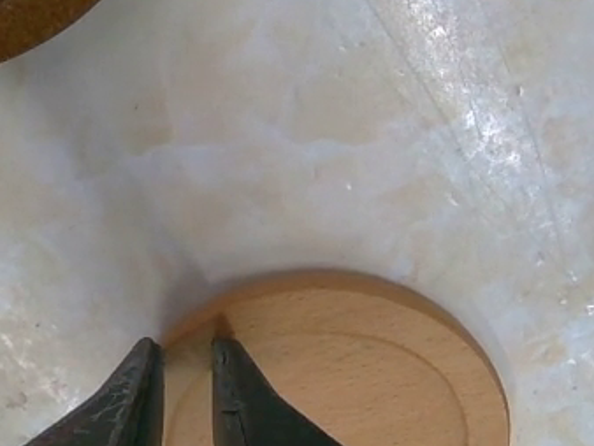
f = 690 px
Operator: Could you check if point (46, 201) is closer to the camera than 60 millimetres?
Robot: No.
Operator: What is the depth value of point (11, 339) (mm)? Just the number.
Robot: 151
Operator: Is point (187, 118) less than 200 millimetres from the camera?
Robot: Yes.
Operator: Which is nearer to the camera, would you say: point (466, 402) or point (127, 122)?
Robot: point (127, 122)
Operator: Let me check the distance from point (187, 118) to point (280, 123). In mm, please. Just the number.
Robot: 18
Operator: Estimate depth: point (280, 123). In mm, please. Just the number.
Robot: 138
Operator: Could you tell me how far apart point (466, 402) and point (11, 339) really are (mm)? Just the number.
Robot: 106
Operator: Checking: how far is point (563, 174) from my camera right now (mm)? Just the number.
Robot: 147
